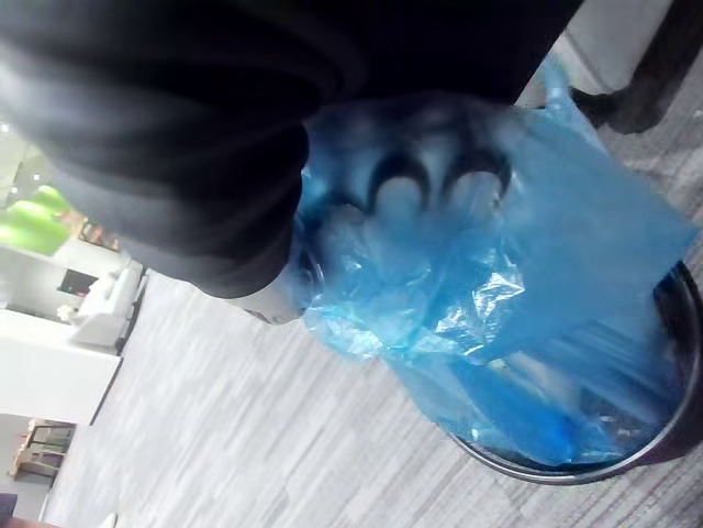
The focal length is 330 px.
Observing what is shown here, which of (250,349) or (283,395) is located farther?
(250,349)

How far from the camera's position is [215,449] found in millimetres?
1278

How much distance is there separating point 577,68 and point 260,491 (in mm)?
1147

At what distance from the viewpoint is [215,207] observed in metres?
0.104

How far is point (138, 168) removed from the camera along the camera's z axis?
93mm

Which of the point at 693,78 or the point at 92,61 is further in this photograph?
the point at 693,78

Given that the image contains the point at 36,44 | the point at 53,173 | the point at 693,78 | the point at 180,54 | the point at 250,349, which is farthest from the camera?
the point at 250,349

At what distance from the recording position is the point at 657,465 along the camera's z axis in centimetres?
37.6

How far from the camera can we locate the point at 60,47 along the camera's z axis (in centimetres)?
7.4

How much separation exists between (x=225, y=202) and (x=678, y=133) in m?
0.643

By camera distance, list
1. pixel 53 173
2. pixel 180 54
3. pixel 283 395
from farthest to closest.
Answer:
pixel 283 395
pixel 53 173
pixel 180 54

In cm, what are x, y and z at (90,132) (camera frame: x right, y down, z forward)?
(-6.5, -3.6, 8.6)

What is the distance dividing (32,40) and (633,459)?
1.300 ft

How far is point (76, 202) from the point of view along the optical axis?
108 mm

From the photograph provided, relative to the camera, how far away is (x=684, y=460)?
0.358 metres

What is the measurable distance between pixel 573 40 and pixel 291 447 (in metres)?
1.002

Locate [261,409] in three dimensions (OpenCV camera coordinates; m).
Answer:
(-0.265, 0.451, 1.100)

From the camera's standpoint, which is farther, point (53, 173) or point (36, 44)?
point (53, 173)

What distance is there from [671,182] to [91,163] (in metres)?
0.636

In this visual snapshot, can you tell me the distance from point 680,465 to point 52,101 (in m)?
0.593

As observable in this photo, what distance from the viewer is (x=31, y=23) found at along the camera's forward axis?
99 mm

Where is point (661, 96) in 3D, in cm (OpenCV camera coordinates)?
(48.1, -26.6, 48.6)

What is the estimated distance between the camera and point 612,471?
0.254m
